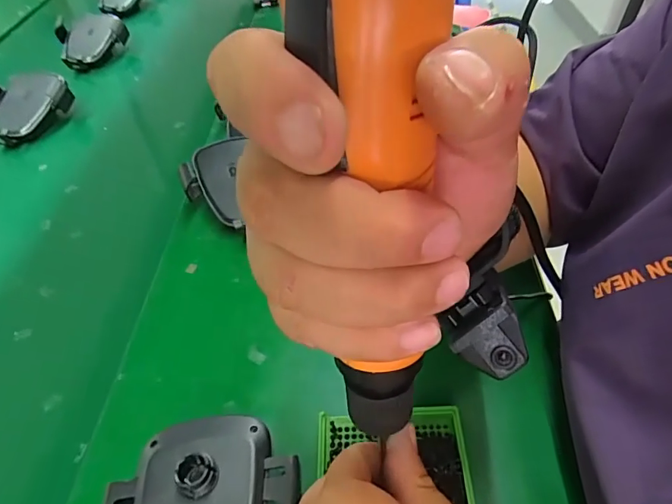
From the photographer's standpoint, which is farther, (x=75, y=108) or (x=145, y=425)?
(x=75, y=108)

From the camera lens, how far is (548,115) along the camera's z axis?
10.91 inches

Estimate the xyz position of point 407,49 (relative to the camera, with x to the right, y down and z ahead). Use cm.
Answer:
(1.6, -4.4, 9.5)

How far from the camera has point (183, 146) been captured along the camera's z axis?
0.540 metres

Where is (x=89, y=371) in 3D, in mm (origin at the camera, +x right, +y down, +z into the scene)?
(-190, 92, 357)

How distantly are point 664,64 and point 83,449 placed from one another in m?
0.423

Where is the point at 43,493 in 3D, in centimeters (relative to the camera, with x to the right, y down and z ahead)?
(-18.9, 15.6, 30.3)

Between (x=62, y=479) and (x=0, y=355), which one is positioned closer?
(x=62, y=479)

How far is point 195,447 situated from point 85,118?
0.494 m

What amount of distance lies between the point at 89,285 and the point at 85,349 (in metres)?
0.063

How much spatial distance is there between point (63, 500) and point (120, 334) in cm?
12.0

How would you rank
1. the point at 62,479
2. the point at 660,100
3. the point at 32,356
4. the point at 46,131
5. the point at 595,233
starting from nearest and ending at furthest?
the point at 660,100 < the point at 595,233 < the point at 62,479 < the point at 32,356 < the point at 46,131

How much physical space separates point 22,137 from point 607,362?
2.064ft

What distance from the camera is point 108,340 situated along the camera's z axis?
14.71 inches

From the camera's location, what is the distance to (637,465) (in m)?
0.213

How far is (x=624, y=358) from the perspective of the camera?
225mm

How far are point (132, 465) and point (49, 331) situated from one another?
0.149m

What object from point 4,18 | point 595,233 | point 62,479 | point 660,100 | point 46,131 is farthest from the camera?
point 4,18

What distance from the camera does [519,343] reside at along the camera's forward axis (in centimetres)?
19.2

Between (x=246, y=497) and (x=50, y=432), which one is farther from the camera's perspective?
(x=50, y=432)

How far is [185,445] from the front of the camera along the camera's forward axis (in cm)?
24.6

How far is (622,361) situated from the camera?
0.226m

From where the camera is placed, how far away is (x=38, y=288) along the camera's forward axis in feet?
1.346
